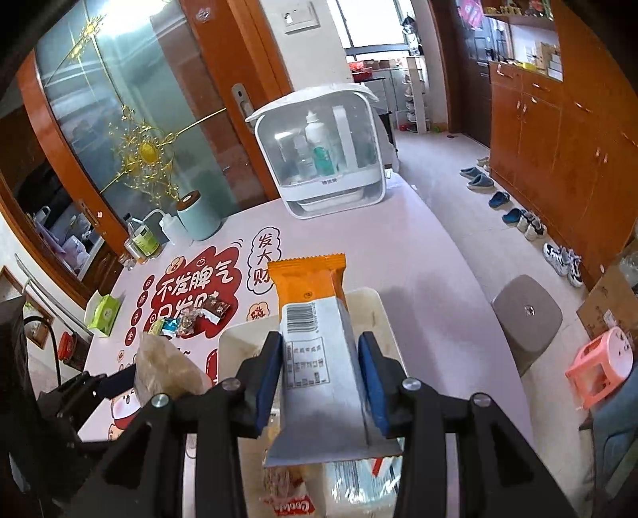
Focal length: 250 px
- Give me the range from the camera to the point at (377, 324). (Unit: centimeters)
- About 36.0 centimeters
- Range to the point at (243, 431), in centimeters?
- About 6.5 centimeters
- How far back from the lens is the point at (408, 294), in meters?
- About 0.398 meters
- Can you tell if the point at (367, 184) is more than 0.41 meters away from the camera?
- Yes
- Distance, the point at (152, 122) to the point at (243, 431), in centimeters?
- About 82.5 centimeters
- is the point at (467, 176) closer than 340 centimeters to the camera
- Yes
